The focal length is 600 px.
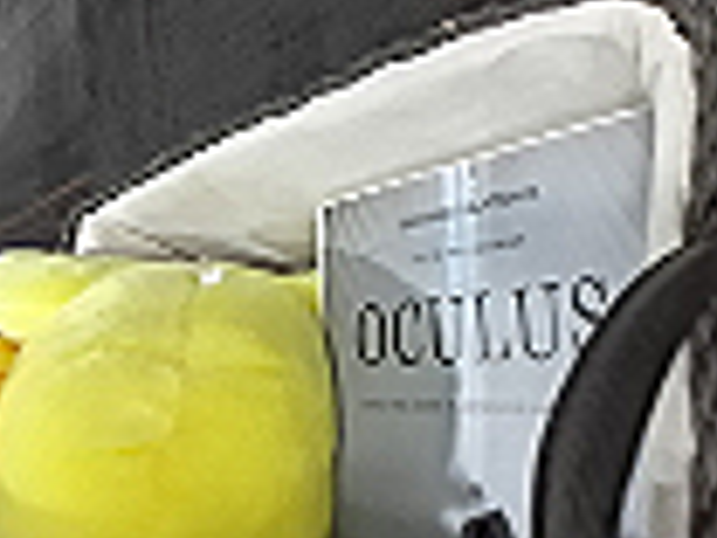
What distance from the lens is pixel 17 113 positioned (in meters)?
1.12

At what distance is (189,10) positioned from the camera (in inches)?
30.80

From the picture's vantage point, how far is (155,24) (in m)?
0.83

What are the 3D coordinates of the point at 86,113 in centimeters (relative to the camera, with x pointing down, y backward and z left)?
(-23.8, -95.7, 41.3)

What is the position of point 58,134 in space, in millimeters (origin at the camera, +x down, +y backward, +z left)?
(-218, -1016, 480)

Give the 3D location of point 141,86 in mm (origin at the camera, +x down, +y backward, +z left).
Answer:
(-253, -856, 297)

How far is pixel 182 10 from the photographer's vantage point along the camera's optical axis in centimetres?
79.2

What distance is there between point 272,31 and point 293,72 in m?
0.06

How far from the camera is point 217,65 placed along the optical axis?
2.439ft

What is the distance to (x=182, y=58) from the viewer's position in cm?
79.0

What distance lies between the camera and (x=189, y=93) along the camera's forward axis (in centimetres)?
78.0

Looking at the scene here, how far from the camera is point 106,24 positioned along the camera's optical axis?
0.92m

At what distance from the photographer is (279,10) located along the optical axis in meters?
0.67
